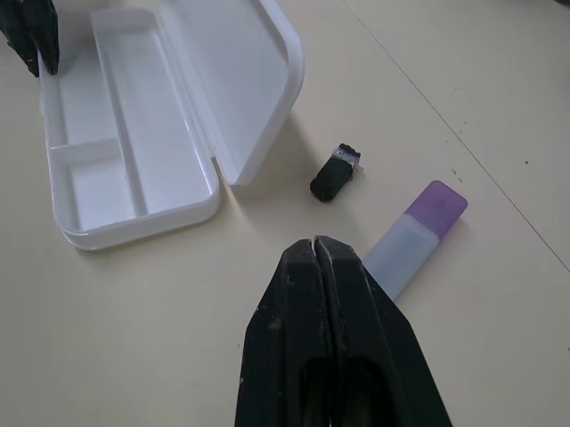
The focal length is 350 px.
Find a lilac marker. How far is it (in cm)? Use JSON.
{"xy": [404, 248], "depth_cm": 19.3}
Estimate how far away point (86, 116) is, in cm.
23.1
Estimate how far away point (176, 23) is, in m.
0.270
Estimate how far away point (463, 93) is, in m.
0.289
